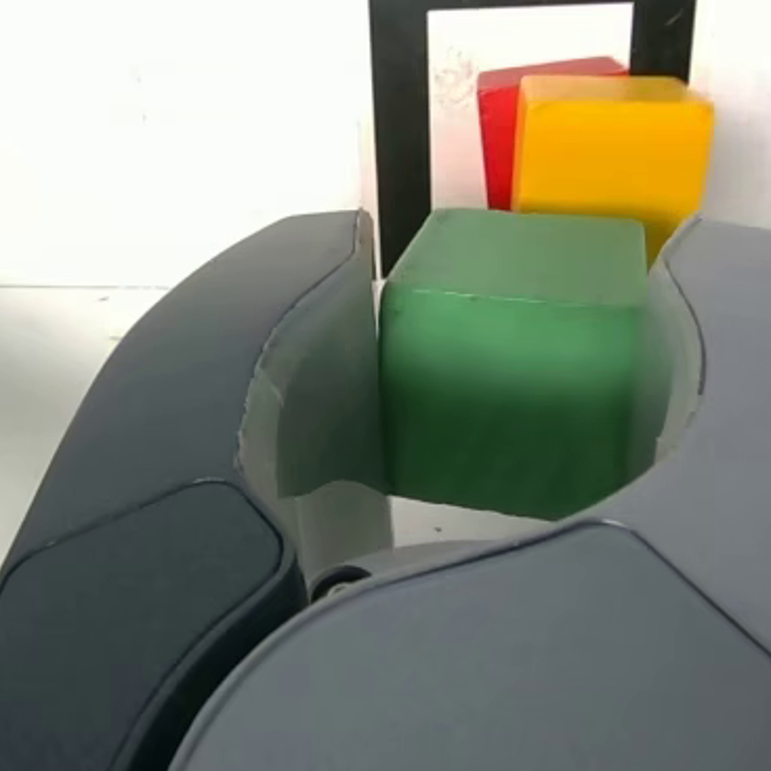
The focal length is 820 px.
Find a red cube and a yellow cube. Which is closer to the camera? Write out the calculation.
Red cube: at (492, 93), depth ≈ 21.9 cm
Yellow cube: at (610, 146), depth ≈ 17.9 cm
Depths: 17.9 < 21.9
Closer to the camera: yellow cube
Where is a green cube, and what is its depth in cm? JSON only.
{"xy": [511, 316], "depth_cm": 11.6}
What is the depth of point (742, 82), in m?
0.248
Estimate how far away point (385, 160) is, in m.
0.271
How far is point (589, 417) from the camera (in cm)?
11.5
